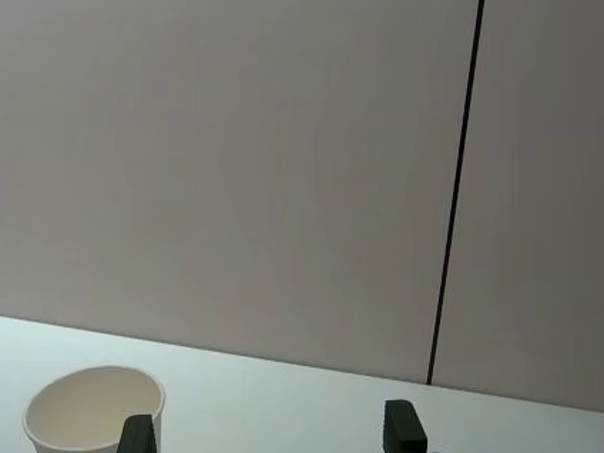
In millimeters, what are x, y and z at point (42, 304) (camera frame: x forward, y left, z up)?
(701, 339, -101)

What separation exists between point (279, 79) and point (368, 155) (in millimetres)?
116

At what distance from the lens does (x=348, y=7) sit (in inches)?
21.02

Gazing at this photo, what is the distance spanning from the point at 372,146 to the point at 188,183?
0.20 m

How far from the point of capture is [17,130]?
24.83 inches

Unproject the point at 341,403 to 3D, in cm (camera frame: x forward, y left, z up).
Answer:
(61.3, -4.3, -19.6)

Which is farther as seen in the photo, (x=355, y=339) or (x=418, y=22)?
(x=355, y=339)

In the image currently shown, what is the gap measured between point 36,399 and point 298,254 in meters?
0.31

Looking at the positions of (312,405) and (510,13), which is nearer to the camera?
(510,13)

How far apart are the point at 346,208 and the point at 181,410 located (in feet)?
0.92

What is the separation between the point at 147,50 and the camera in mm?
577

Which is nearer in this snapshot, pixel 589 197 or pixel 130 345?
pixel 589 197

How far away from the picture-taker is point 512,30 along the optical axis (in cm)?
51.8

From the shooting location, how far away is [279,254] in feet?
2.04

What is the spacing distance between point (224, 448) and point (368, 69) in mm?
397

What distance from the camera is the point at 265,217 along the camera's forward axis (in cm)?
61.2

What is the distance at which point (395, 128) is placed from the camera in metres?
0.56

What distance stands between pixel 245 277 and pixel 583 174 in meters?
0.36

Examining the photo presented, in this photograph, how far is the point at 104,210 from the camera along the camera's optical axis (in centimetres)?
64.4

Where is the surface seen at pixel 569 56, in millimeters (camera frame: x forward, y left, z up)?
(516, -234, 149)

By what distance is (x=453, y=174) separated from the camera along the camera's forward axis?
564mm
